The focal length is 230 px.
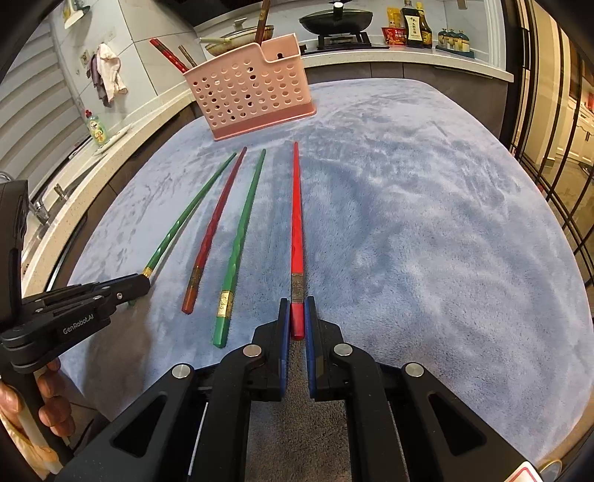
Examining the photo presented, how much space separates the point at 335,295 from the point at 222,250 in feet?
0.333

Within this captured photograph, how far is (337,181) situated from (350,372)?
16.8 centimetres

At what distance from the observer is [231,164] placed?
0.277 m

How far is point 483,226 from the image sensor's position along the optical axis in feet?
0.437

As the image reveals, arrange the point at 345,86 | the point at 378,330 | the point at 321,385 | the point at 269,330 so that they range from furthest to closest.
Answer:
1. the point at 345,86
2. the point at 378,330
3. the point at 269,330
4. the point at 321,385

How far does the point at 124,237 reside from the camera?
0.830ft

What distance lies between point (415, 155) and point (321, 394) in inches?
8.89

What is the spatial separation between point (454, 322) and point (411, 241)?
0.203ft

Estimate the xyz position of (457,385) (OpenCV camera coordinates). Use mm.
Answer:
(84, 72, 83)

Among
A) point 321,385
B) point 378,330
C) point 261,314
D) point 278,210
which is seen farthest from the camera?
point 278,210

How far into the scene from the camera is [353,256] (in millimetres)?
149

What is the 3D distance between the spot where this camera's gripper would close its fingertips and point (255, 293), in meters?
0.038

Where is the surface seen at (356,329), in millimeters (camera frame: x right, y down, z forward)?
(32, 45, 121)

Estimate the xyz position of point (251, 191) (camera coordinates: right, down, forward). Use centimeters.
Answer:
(-4.7, -5.8, 22.2)

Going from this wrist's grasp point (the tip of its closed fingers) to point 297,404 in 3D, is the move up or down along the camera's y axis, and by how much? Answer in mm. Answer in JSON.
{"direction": "down", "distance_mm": 46}

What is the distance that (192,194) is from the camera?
25.9cm

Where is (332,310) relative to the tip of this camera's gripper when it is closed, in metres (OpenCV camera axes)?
(0.019, 0.000, 0.002)

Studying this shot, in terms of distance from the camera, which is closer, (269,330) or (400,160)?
(269,330)

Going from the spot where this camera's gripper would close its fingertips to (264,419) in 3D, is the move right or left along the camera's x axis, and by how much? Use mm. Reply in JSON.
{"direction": "left", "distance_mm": 20}

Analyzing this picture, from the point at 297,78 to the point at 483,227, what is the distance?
31.0 centimetres

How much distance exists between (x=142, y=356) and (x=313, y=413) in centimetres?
14.1

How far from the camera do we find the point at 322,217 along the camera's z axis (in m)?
0.178

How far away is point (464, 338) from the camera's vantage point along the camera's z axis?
97 mm

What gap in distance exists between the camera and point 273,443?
3.51 inches

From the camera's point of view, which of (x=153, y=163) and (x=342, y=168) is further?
(x=153, y=163)

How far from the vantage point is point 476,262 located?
120mm

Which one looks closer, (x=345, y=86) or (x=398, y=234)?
(x=398, y=234)
